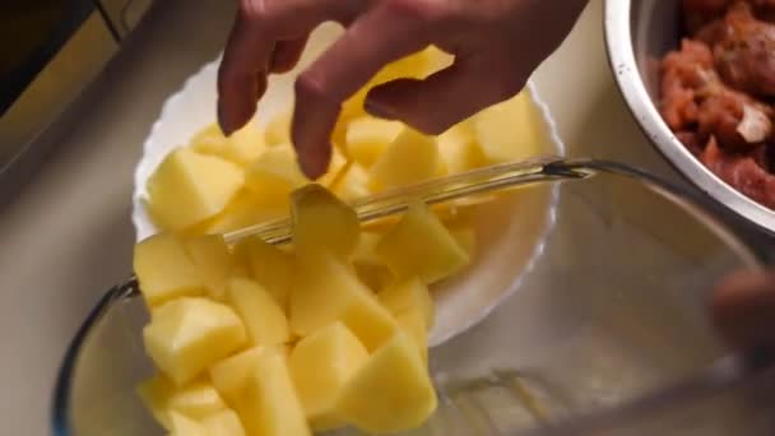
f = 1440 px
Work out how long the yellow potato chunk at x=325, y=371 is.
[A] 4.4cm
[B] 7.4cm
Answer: A
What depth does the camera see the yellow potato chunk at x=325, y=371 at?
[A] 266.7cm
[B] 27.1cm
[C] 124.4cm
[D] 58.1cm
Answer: D
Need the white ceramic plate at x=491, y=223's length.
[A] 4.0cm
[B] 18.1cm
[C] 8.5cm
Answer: B
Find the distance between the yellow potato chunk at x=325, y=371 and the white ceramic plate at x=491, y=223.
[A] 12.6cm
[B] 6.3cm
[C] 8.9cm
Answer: A
